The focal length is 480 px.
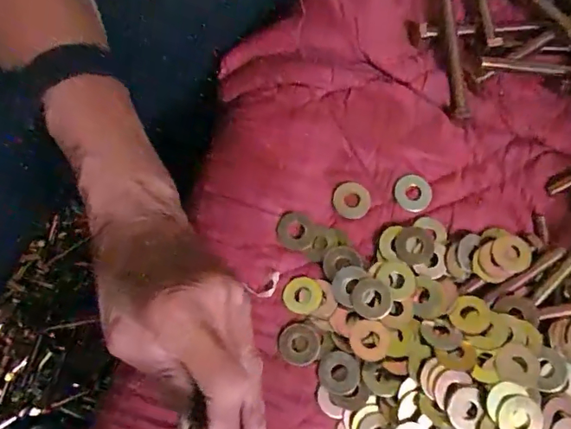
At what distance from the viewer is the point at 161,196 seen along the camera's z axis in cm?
29.3

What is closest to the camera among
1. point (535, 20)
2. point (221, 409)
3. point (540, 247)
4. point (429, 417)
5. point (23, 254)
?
point (221, 409)

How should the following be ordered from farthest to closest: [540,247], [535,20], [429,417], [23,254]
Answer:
1. [23,254]
2. [535,20]
3. [540,247]
4. [429,417]

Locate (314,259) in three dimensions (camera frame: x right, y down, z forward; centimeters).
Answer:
(1.9, 2.9, 31.0)

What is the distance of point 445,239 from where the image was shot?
0.315 m

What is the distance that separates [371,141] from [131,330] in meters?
0.193

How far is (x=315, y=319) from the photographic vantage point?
0.302 m

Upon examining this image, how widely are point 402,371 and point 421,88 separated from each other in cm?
18.8

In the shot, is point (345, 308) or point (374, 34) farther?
point (374, 34)

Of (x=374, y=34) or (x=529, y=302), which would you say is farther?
(x=374, y=34)

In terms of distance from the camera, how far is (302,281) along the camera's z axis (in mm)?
309

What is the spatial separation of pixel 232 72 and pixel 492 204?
7.99 inches

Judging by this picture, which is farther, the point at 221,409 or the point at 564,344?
the point at 564,344

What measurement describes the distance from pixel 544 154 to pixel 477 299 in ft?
0.393

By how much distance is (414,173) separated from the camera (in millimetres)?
324

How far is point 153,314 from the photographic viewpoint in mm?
222

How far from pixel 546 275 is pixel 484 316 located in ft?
0.168

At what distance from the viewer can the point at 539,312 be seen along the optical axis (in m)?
0.294

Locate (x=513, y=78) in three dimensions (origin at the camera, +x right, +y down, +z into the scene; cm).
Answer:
(16.1, -9.6, 34.1)

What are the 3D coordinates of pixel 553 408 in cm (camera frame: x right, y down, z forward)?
(14.9, 10.8, 26.9)

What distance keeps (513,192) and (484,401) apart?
5.50 inches

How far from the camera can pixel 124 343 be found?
250mm

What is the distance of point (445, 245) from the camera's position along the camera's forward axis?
1.027 ft
